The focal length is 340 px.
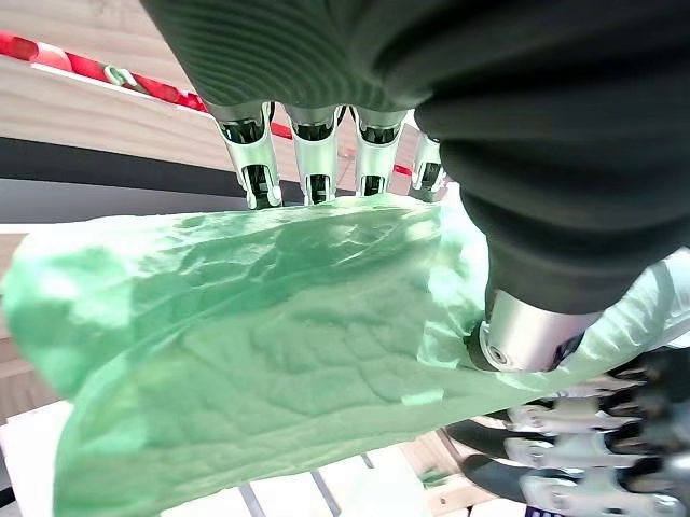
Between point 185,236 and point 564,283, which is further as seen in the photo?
point 185,236

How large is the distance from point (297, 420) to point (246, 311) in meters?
0.034

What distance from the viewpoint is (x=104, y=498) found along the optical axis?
8.2cm

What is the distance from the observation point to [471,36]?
0.143 feet

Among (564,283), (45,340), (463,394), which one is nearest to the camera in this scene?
(564,283)

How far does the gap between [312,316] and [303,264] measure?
17mm

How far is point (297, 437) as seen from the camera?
0.096m

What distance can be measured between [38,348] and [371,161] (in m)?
0.130

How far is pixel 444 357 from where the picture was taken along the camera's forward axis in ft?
0.344

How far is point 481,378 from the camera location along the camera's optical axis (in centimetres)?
11.0

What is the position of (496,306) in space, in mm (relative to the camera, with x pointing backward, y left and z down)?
(-78, -33, 6)

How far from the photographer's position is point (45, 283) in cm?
8.7

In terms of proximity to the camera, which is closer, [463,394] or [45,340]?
[45,340]

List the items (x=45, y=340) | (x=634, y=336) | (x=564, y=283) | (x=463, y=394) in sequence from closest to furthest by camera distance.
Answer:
(x=564, y=283) < (x=45, y=340) < (x=463, y=394) < (x=634, y=336)

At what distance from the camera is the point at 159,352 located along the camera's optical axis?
0.083m

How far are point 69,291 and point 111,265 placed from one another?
0.016 m

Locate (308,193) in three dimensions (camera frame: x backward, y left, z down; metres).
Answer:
(-0.164, 0.021, -0.041)

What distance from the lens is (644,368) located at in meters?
0.160

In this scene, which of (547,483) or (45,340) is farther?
(547,483)

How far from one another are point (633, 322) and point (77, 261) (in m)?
0.195

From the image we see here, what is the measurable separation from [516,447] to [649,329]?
7.8 cm

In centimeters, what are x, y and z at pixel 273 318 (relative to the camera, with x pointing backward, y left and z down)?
(-8.8, 2.1, 1.0)

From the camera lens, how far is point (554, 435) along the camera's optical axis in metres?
0.159
